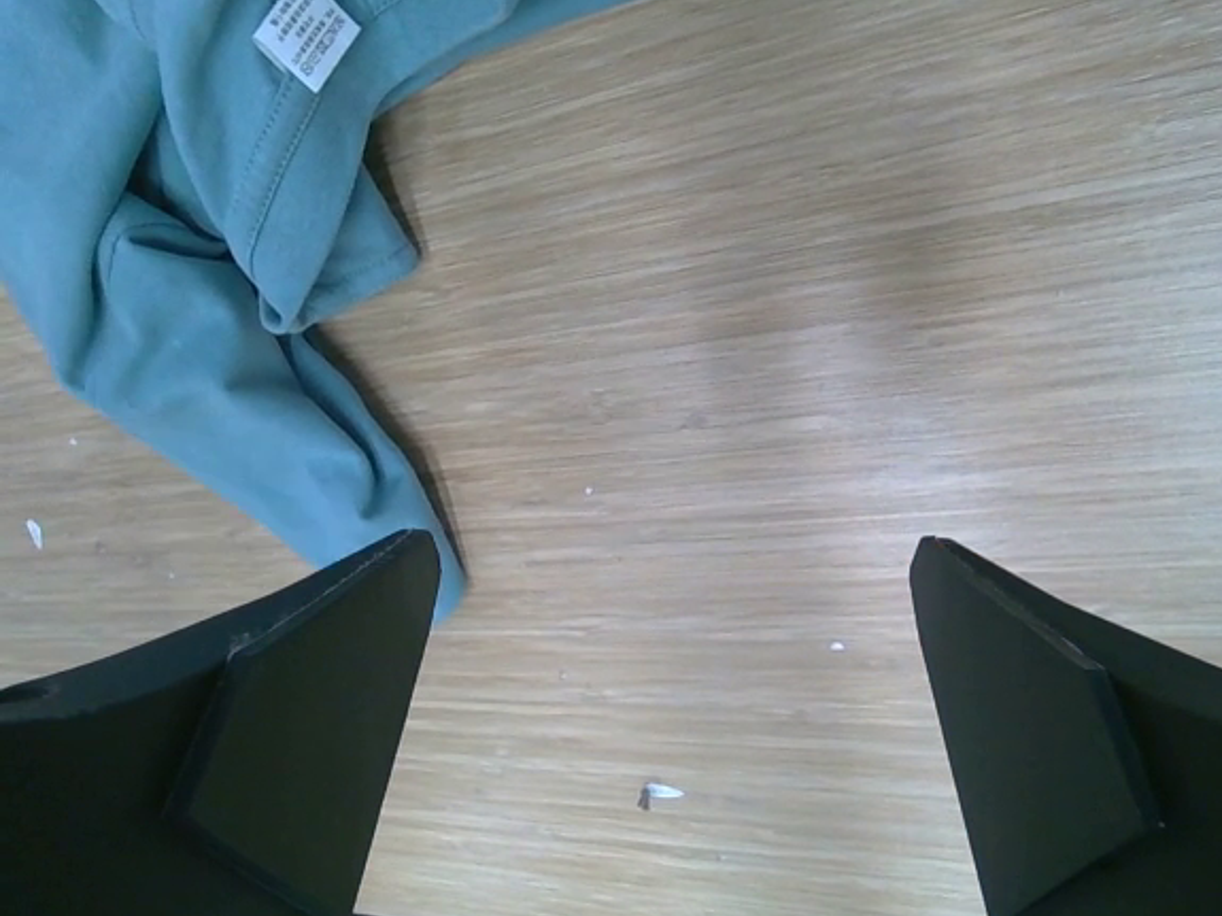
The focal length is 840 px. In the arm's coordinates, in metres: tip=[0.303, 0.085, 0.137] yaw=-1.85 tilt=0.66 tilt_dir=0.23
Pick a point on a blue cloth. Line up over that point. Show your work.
Blue cloth: pixel (134, 26)
Going straight down, the gripper lands at: (815, 397)
Error right in the picture ≈ -0.185 m
Error up in the picture ≈ 0.104 m
Picture right, in the arm's axes = (cos(yaw), sin(yaw)) = (cos(-1.85), sin(-1.85)) = (-0.276, -0.961)
Picture up, in the arm's axes = (-sin(yaw), cos(yaw)) = (0.961, -0.276)
Move = error right · picture right + error up · picture up = -0.185 · (-0.276, -0.961) + 0.104 · (0.961, -0.276) = (0.151, 0.149) m
Goal = tip + move = (0.303, 0.085) + (0.151, 0.149) = (0.454, 0.234) m
Length of the move = √(0.151² + 0.149²) = 0.212 m
Lined up before the move (within 0.02 m)? 0.212 ≥ 0.02, so no
